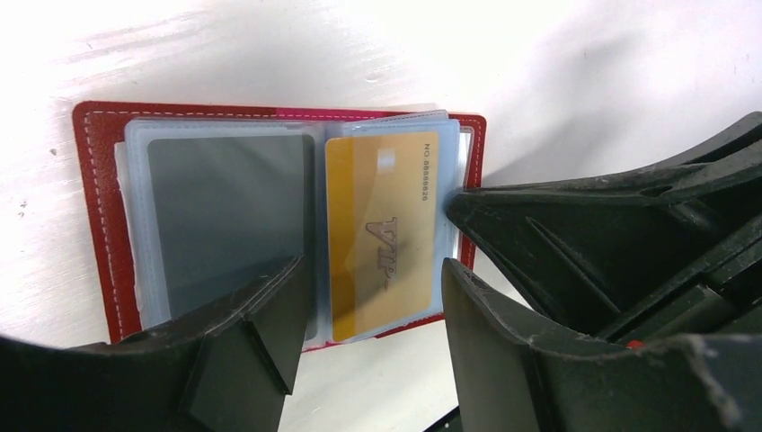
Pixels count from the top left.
Operator: In the direction the gripper is pointing, how far off is the gold credit card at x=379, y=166? Round it.
Robot: About 3cm.
Operator: Please check if the fingers are aligned to the gold credit card within 3cm.
Robot: yes
